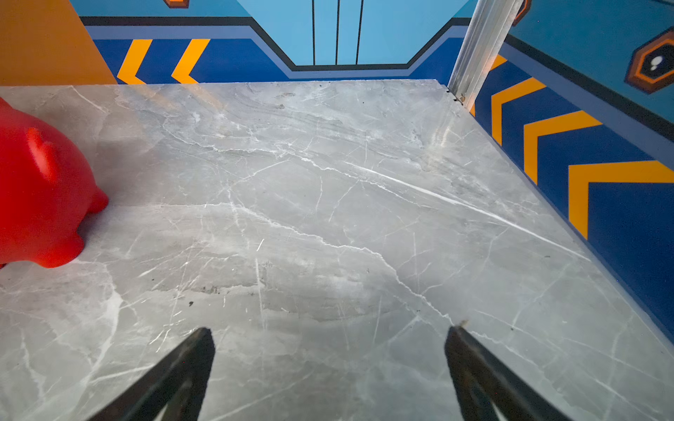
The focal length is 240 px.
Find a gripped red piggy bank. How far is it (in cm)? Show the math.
Position in the image: (50, 192)
Endpoints: (54, 128), (54, 267)
Size in the image = 267 - 128 = 139 px
Actual size ~ 9.7 cm
Distance = focal length * actual size / size in the image = 240 * 9.7 / 139 = 16.7 cm
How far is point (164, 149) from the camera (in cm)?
27.4
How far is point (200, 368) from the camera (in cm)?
8.8
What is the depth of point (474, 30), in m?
0.373
